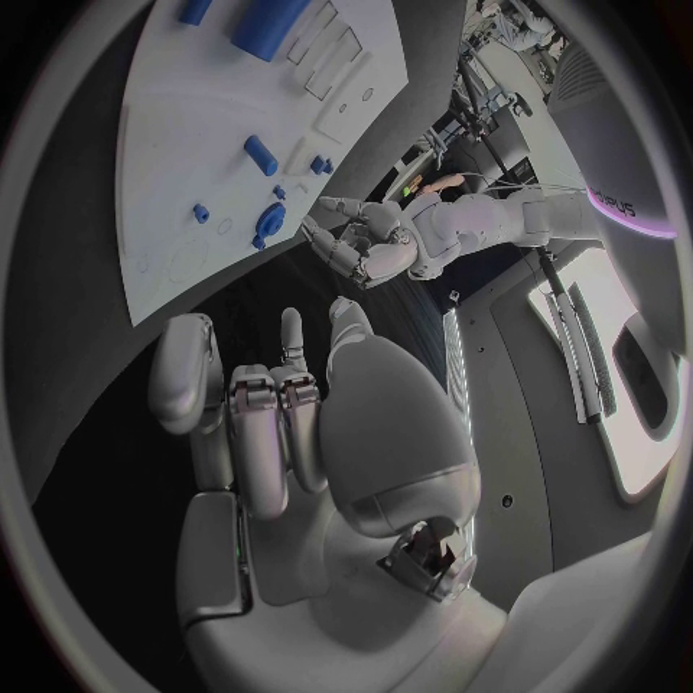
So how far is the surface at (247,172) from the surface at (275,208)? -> Somewhere around 0.112 m.
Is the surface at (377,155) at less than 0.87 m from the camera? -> Yes
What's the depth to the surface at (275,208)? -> About 0.277 m from the camera.
